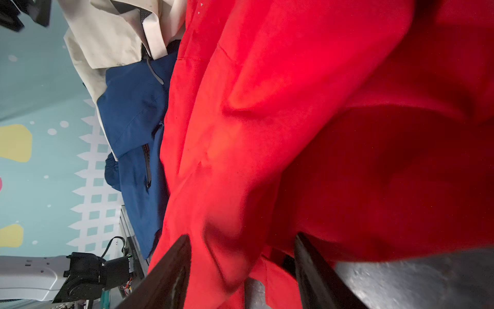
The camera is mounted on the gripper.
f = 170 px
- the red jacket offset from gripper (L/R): 1.2 inches to the right.
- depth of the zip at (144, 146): 15.2 inches.
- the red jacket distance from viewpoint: 2.6 inches.
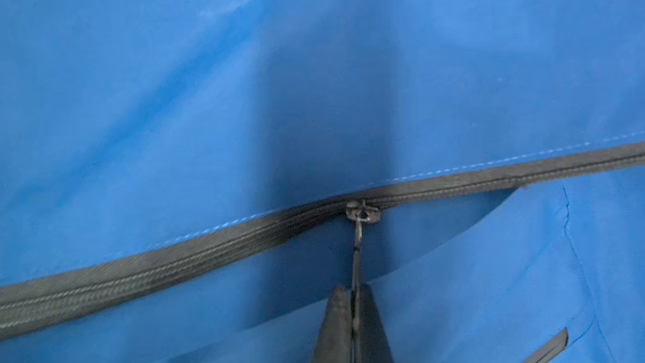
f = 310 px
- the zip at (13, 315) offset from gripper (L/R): 3.7 inches to the left.
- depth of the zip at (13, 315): 3.3 inches.
